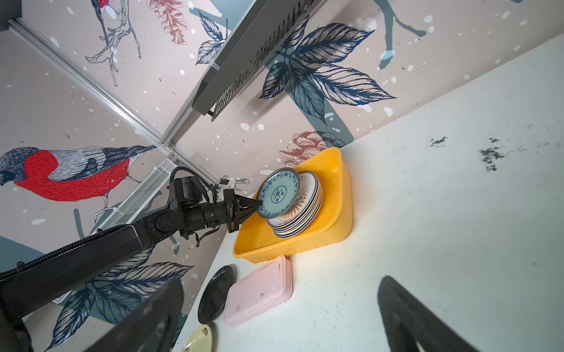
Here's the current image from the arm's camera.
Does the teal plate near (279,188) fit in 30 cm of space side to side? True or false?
true
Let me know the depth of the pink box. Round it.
43 cm
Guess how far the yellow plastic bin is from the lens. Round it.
37 cm
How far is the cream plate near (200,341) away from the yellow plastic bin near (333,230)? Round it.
46 cm
